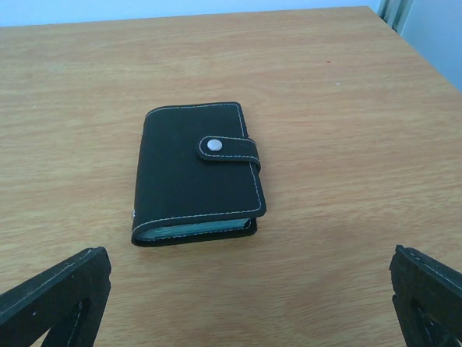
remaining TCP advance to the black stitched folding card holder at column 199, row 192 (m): 0.082
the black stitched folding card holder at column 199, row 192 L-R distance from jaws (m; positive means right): -0.029
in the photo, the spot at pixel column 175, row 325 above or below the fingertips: below
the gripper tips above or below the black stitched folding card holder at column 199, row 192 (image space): below
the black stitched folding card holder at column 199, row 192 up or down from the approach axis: down
